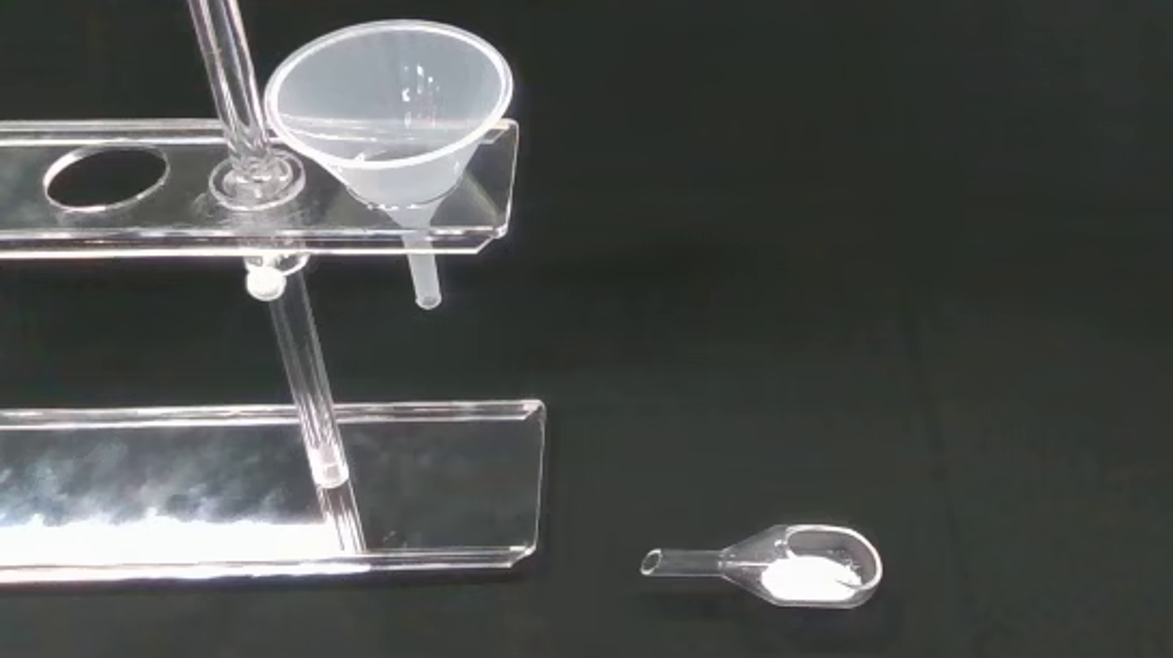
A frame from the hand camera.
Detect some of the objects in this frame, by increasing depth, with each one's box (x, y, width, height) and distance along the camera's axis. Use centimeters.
1. clear plastic funnel: [265, 22, 247, 285], 52.5 cm
2. clear glass scoop: [641, 525, 241, 84], 58.9 cm

